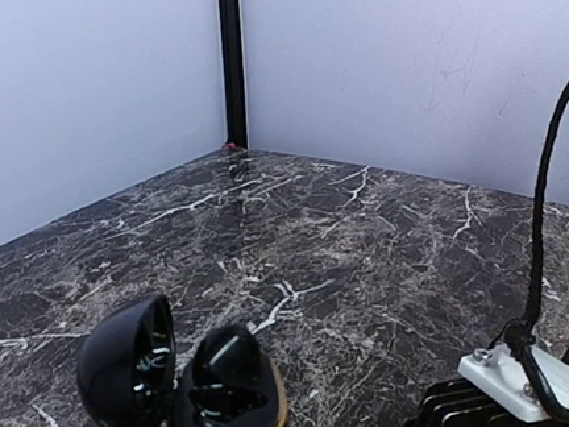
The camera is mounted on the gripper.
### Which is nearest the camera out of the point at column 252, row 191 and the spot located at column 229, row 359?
the spot located at column 229, row 359

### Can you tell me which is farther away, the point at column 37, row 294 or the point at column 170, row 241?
the point at column 170, row 241

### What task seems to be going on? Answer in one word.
Unclear

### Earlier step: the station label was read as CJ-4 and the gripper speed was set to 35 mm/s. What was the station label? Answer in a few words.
It was CJ-4.

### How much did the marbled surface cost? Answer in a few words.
Can't tell from the photo.

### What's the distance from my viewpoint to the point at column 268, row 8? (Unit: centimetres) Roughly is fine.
82 cm

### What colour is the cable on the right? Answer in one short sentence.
The cable is black.

